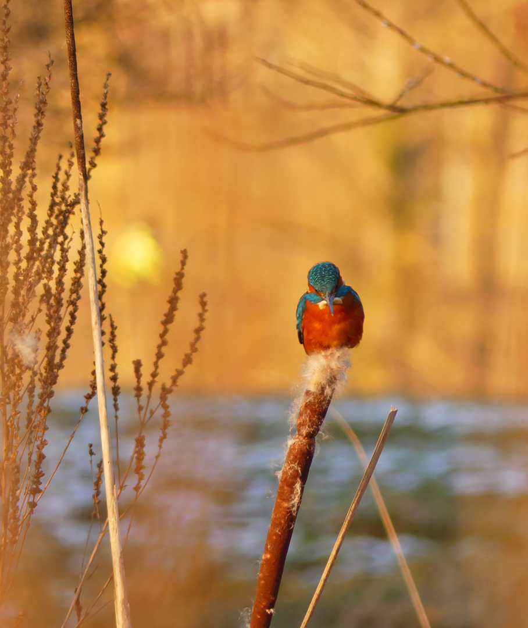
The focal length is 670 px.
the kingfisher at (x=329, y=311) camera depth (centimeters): 64
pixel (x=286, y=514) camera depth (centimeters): 63
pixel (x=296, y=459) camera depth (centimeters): 63
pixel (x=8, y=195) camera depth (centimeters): 71
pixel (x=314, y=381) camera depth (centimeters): 63
